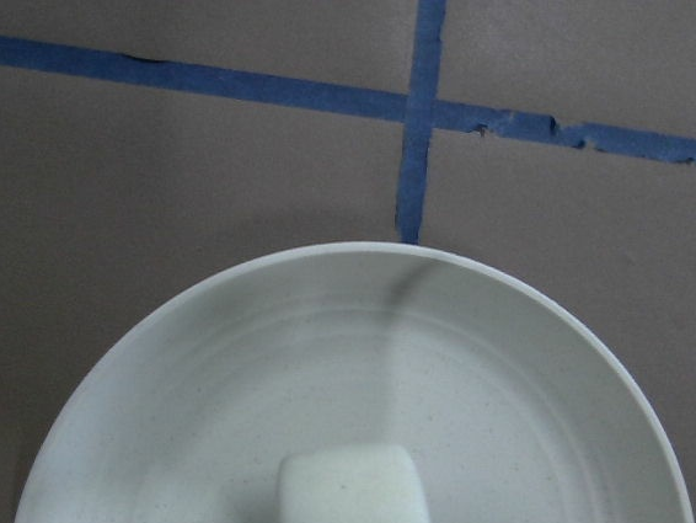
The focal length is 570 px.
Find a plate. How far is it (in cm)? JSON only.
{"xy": [310, 347], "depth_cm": 18.6}
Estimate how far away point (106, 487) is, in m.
0.17
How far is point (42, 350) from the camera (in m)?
0.19
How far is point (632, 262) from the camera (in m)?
0.20
